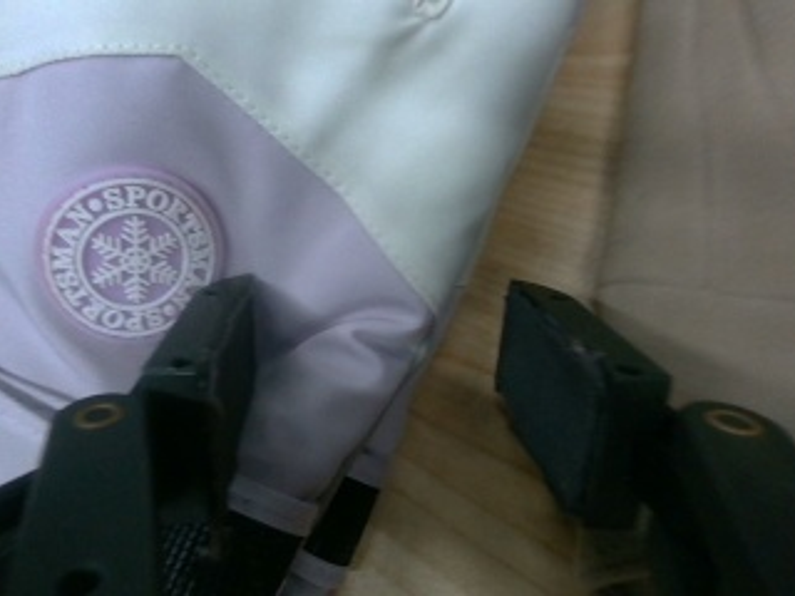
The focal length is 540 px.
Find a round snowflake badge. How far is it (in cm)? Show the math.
Pixel: (130, 234)
Edges: (43, 257), (217, 257)
Span in pixels = 217 - 43 = 174 px
Real span ≈ 3.2 cm
Depth = focal length · real span / span in pixels = 540 · 3.2 / 174 = 9.9 cm
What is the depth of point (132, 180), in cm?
9.3
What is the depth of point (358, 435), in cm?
9.4
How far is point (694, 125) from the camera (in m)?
0.12
